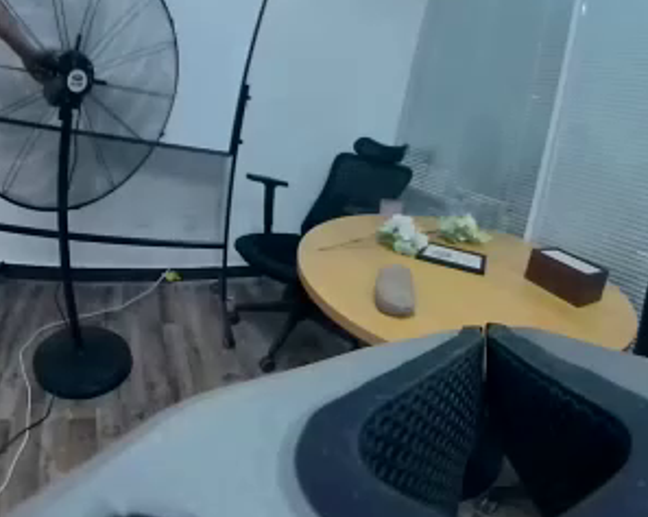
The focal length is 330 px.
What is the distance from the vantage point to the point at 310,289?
2.412ft

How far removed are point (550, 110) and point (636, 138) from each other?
1.319ft

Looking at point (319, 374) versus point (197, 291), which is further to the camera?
point (197, 291)

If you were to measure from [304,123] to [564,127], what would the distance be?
4.731ft

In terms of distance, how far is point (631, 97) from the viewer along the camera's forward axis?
0.715 metres

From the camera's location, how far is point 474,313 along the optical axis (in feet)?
2.190

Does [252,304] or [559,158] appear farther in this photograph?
[252,304]

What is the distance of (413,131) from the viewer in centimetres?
184.2

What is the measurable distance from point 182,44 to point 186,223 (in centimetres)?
96.3

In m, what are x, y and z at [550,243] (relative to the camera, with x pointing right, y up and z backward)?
(0.887, 0.019, -1.127)

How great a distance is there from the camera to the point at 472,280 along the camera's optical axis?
0.819 m

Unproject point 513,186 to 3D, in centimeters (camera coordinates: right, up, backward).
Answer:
(81.6, 29.4, -126.8)

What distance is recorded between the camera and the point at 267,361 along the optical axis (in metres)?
1.528

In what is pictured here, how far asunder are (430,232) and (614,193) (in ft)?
2.319

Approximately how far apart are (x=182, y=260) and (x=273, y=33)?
1.366m

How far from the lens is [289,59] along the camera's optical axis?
173.4 cm

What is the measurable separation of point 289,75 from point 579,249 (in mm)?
1745

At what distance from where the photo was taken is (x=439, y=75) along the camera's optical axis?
5.275 feet

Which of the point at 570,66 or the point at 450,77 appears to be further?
the point at 450,77

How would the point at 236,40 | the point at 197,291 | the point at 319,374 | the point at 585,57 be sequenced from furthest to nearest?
the point at 197,291 → the point at 236,40 → the point at 585,57 → the point at 319,374

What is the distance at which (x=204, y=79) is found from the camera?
1363mm

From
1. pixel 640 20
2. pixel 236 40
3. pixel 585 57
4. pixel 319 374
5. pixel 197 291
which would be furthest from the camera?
pixel 197 291

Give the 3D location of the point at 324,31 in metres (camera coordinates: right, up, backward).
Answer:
(-0.098, 1.290, -1.715)
